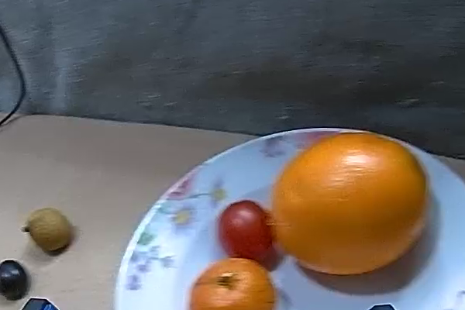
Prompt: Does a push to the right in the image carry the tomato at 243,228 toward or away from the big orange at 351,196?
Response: toward

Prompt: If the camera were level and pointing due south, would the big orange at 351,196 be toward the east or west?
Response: west

